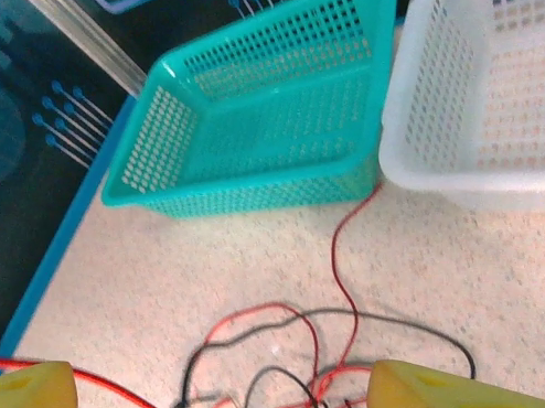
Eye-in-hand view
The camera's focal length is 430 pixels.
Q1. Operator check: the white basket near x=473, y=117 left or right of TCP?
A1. Right

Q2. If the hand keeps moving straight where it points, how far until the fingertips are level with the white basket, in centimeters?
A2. About 33.9 cm

